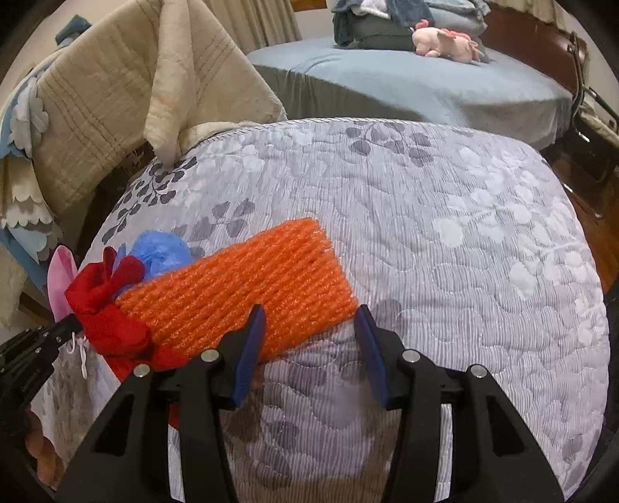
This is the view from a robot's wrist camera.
Pixel [301, 340] or pixel [358, 164]: which one is farther away from the camera? Reply in plain English. Farther: pixel [358, 164]
So how far away from us is the quilted bed near [445, 240] in this picture? Roughly is fine. Reply in plain English. 14 cm, roughly.
Can you see whether pixel [315, 102] or pixel [369, 365] is farther from the camera? Reply in plain English. pixel [315, 102]
What distance separates pixel [482, 177] from the camera? Roughly is fine. Reply in plain English. The camera is 16 cm from pixel [482, 177].
